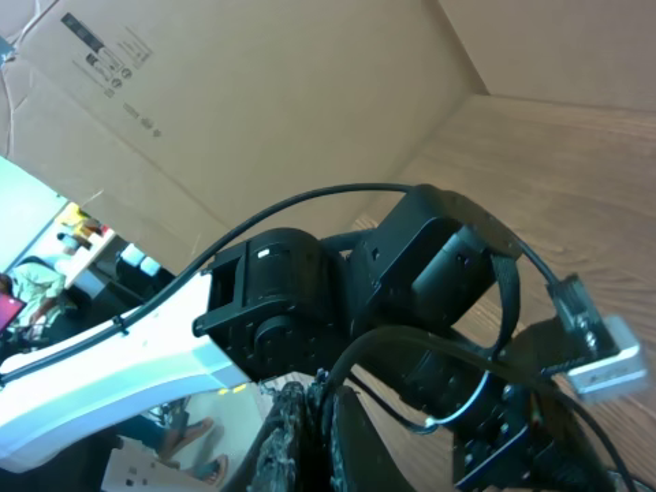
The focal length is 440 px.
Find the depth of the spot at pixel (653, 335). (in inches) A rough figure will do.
About 19 inches
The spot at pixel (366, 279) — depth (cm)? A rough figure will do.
About 25 centimeters
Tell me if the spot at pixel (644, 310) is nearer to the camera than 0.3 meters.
No
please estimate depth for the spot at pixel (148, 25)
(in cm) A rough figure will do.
About 76 centimeters
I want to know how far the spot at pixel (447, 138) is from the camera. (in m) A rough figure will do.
About 0.99 meters
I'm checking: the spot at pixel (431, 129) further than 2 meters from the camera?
No
